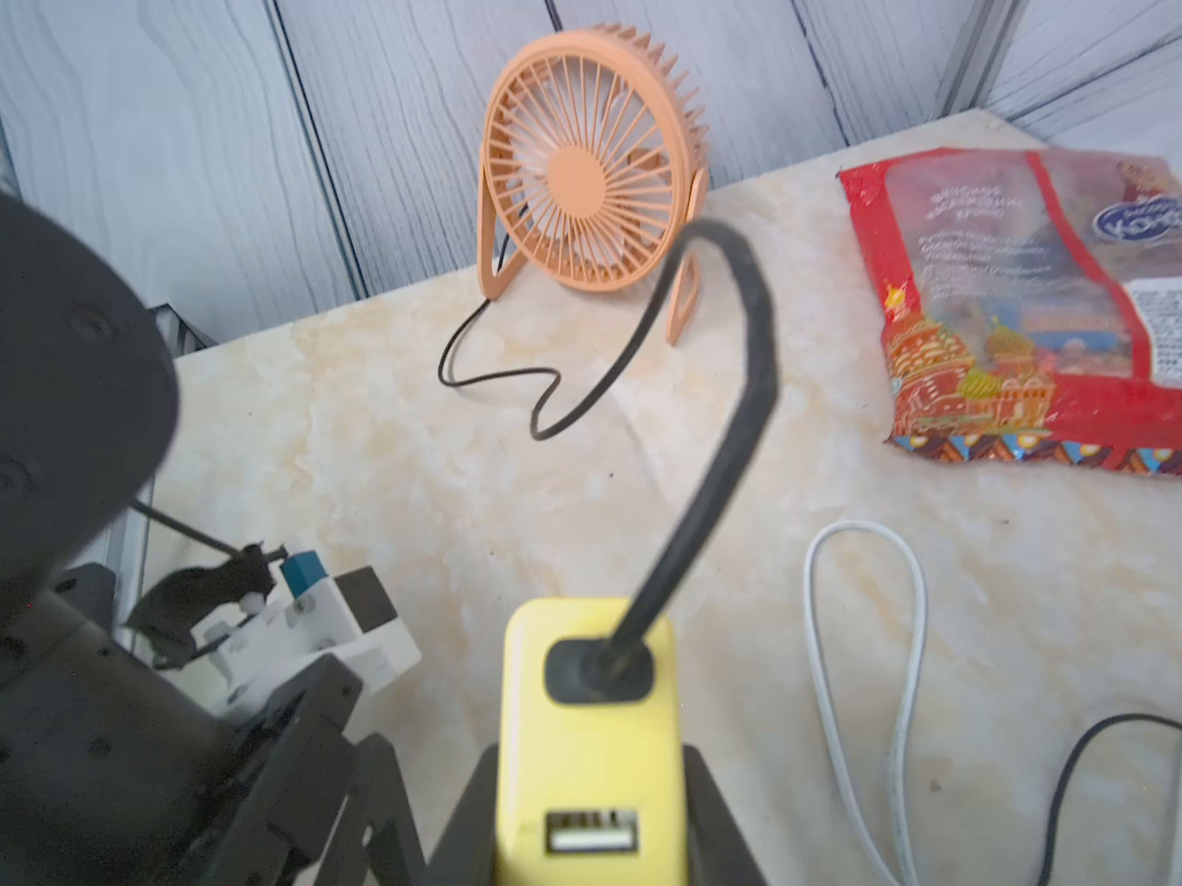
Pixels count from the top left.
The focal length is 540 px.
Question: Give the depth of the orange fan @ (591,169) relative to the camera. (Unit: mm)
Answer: roughly 309 mm

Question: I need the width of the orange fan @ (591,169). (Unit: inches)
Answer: roughly 5 in

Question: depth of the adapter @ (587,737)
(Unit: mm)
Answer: roughly 72 mm

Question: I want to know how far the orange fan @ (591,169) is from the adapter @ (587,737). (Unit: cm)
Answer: roughly 30 cm

